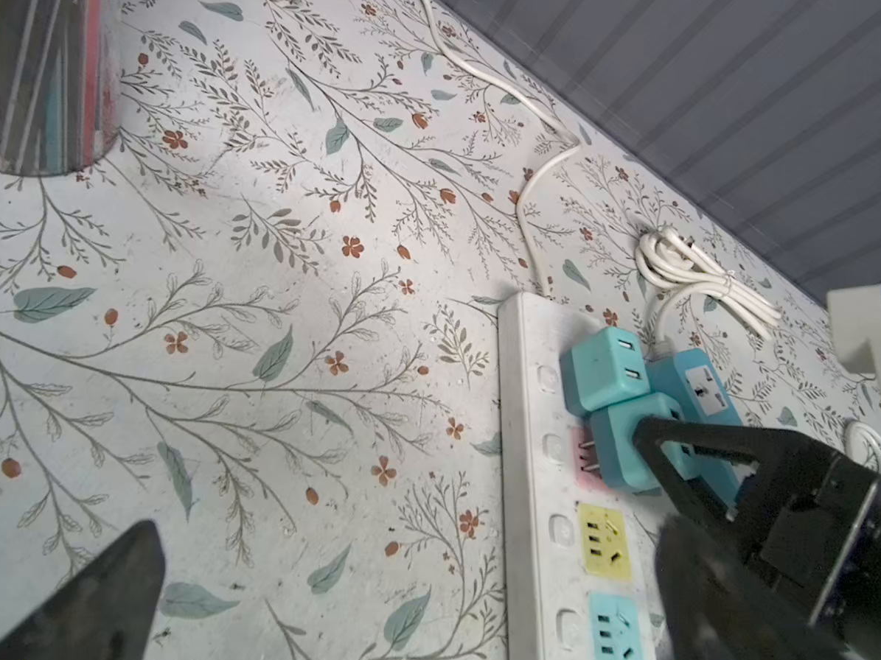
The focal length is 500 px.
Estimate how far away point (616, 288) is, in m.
0.451
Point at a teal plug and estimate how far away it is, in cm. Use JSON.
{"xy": [607, 376], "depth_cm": 28.9}
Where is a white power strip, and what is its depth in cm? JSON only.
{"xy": [572, 643], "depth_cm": 24.8}
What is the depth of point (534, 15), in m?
0.563
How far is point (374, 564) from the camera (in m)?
0.252
